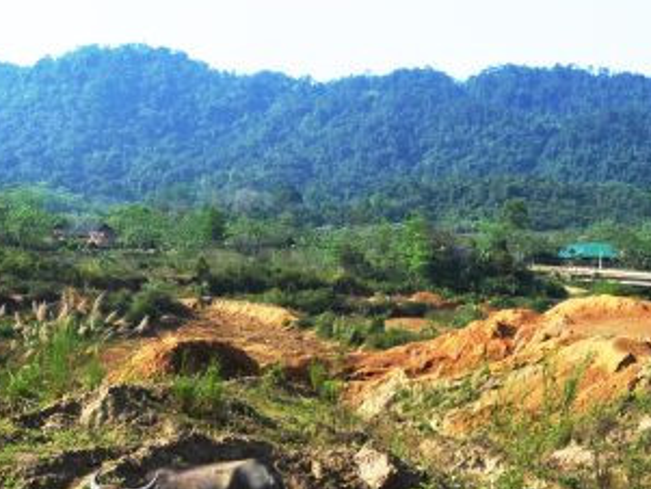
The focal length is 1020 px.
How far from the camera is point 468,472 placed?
50.6 feet

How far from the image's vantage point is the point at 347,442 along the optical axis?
50.2 ft

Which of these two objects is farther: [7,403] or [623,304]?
[623,304]

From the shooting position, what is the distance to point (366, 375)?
30.1 meters

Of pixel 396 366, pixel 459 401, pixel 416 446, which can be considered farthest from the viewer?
pixel 396 366

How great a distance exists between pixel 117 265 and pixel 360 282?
1820 cm

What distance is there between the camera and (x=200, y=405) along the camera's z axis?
15310mm

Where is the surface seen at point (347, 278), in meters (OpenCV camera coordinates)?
(1.39, 2.16, 65.46)

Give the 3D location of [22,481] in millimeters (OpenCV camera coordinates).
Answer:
(-3396, 2658, 11420)

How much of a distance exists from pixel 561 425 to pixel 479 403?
181 inches

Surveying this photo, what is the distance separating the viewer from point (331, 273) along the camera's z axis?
224ft

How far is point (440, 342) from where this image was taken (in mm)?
31465

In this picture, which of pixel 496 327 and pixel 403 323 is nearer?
pixel 496 327

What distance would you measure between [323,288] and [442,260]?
1305 cm

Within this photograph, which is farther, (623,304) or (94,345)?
(623,304)

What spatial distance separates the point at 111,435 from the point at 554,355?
1310cm

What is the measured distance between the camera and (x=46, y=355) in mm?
17524

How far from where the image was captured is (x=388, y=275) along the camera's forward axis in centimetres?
7379

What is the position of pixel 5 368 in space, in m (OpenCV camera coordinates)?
(-5.38, 2.10, 17.21)

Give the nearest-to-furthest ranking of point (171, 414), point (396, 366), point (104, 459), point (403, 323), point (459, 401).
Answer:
1. point (104, 459)
2. point (171, 414)
3. point (459, 401)
4. point (396, 366)
5. point (403, 323)

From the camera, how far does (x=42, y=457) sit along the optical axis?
38.9ft

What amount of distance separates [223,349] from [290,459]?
51.6ft

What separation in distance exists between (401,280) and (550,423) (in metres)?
51.9
